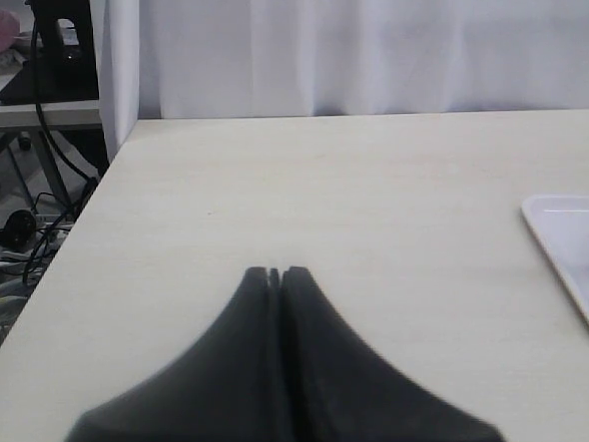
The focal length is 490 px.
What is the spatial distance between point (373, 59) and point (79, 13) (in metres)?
0.492

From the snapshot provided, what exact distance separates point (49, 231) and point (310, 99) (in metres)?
0.996

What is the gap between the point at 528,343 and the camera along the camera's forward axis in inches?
15.38

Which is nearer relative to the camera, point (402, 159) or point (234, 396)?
point (234, 396)

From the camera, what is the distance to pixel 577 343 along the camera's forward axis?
0.389m

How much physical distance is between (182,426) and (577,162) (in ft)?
2.185

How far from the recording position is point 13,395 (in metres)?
0.363

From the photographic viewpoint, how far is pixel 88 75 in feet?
2.882

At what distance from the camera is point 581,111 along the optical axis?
727 mm

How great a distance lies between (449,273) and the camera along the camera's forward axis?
45.6 centimetres

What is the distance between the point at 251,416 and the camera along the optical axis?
2.28 inches

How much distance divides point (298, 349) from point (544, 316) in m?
0.390

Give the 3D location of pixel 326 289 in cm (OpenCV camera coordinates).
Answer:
(2.8, 6.0, 44.2)

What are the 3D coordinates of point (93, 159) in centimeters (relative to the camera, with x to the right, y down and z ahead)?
(-38.3, -11.7, 93.3)

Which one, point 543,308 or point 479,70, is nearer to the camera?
point 543,308

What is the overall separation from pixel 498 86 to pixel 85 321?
62.8cm

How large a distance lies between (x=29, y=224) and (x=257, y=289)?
1.654m

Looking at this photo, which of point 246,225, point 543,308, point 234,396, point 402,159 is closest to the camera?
point 234,396

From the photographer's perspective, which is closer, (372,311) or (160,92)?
(372,311)

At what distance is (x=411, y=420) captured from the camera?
59 mm

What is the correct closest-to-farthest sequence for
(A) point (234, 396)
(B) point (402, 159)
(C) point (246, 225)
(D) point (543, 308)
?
(A) point (234, 396)
(D) point (543, 308)
(C) point (246, 225)
(B) point (402, 159)

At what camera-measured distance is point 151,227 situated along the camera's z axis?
0.525 m

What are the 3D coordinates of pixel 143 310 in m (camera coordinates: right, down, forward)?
(-0.129, 0.076, 0.427)
